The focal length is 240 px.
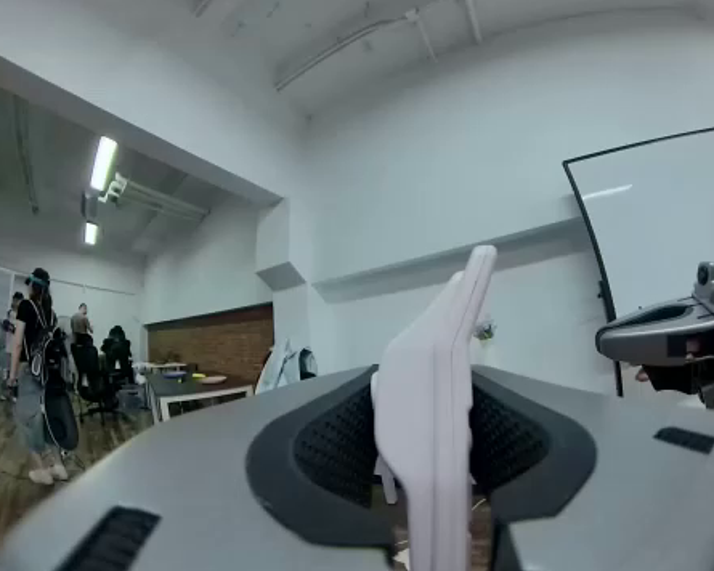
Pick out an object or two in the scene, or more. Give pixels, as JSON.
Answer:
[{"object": "calculator", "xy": [438, 425]}]

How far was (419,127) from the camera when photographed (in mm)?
1360

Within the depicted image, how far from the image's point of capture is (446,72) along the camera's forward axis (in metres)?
1.256

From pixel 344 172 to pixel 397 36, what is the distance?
1.171 m

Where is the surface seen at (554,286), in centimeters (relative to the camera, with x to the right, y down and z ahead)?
(100.3, 4.1, 99.4)

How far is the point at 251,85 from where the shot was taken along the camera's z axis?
155.9 centimetres

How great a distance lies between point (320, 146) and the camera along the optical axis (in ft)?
6.345

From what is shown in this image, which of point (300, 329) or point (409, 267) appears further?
point (300, 329)

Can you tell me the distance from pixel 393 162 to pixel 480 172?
59.8 cm

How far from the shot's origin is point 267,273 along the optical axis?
1.883m

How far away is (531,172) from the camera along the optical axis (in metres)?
0.943

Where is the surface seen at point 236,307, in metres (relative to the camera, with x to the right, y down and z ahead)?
(-1.244, 0.244, 2.509)

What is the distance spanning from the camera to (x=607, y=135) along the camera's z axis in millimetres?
672

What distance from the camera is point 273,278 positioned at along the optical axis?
1894mm

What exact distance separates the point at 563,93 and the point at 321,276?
6.550 ft

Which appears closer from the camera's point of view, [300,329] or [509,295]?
[509,295]

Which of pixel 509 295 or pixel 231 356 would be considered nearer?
pixel 509 295

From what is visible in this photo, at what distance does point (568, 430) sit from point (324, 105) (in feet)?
8.719
